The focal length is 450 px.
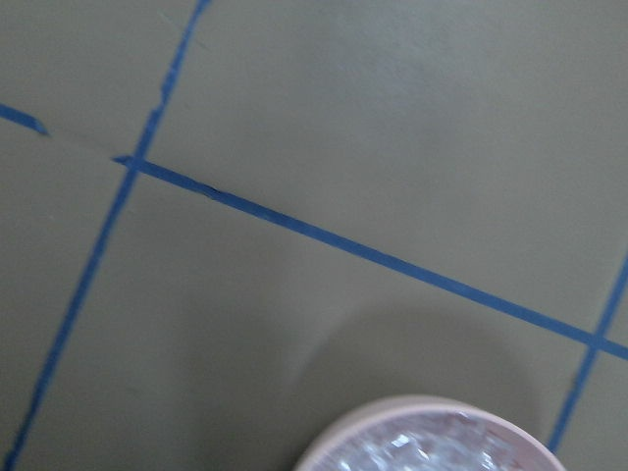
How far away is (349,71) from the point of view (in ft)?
1.21

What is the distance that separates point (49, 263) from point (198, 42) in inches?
8.42

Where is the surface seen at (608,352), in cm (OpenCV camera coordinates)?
(24.3, 9.8, 37.5)

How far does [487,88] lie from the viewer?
370 millimetres

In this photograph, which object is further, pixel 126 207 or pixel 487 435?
pixel 126 207

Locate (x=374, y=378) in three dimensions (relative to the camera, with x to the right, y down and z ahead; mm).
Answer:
(48, 118, 370)

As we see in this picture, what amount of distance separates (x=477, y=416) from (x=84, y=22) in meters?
0.41

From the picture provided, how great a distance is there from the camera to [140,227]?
1.197 ft

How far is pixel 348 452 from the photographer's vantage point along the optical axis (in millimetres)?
315

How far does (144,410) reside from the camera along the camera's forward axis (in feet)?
1.20

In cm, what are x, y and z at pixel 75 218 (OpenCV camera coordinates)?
(-19.3, -1.3, 36.4)

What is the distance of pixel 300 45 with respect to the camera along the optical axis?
36.6 centimetres

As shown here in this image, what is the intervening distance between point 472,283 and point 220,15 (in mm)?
298

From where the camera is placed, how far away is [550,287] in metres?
0.37

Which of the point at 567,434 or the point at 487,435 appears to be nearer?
the point at 487,435

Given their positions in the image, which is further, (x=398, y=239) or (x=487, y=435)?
(x=398, y=239)

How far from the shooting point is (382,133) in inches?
14.51

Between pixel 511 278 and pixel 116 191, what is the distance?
328 millimetres

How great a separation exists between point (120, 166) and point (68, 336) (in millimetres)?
143

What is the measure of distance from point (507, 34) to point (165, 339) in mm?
373

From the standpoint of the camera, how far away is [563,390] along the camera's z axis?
0.37 meters
